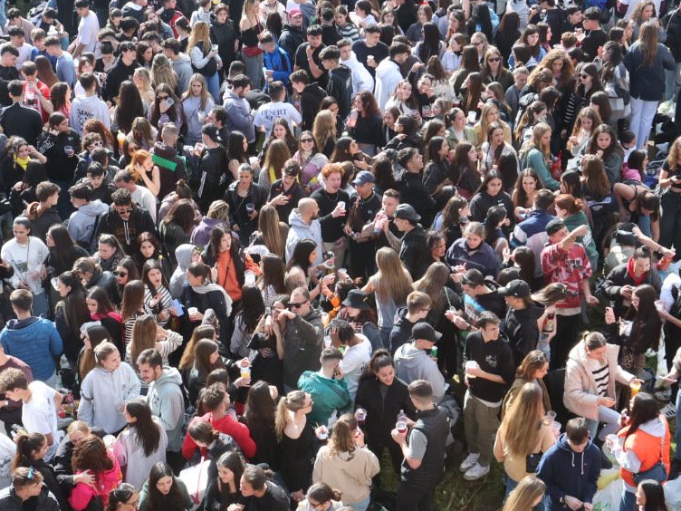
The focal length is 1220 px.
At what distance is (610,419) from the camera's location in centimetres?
876

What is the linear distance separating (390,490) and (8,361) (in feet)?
10.1

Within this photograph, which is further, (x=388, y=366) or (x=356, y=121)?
(x=356, y=121)

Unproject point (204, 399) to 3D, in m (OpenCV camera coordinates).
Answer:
(-0.91, 0.97, 8.20)

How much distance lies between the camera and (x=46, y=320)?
9692mm

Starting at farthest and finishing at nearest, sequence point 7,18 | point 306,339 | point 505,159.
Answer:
point 7,18
point 505,159
point 306,339

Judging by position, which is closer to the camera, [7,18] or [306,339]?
[306,339]

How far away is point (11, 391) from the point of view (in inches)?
330

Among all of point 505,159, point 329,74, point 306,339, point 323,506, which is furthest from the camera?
point 329,74

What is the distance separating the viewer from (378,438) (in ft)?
28.8

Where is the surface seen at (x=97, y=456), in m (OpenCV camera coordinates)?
(-1.58, 1.31, 7.96)

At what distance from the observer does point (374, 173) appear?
1101 centimetres

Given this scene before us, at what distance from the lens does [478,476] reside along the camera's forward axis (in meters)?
9.49

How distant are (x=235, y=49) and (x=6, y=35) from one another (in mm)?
2837

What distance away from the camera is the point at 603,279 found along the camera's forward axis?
1052 centimetres

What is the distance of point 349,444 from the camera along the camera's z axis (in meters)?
7.96

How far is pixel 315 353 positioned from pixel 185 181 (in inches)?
125

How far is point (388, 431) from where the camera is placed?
28.5 ft

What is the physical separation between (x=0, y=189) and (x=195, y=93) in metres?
2.23

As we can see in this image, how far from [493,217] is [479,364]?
5.78ft

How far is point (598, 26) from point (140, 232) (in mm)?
5900

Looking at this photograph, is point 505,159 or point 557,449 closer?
point 557,449

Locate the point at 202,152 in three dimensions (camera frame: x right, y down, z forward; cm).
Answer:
(-132, -98, 1186)
